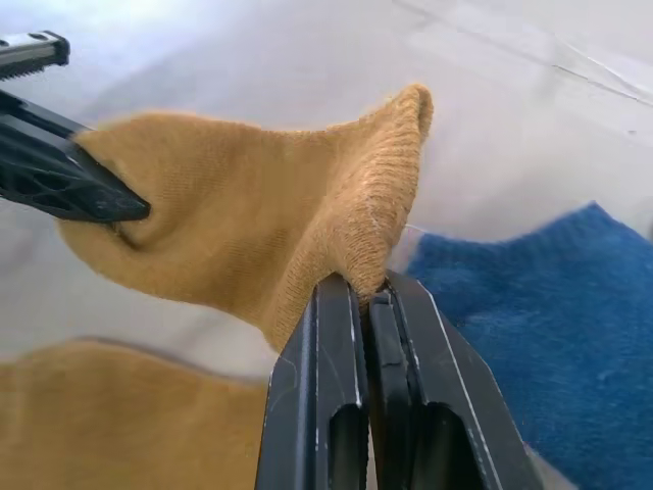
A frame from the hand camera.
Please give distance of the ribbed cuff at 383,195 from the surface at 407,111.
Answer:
~3cm
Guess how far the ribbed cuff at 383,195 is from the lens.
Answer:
9cm or so.
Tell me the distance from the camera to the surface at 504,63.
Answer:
It's 23cm away.
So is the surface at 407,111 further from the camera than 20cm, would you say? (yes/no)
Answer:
no
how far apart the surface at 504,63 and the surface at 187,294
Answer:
Close to 22cm.
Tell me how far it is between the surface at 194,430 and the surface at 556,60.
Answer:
Straight line: 27cm.
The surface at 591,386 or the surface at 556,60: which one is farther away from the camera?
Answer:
Probably the surface at 556,60.
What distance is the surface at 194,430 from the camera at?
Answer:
Roughly 14cm.
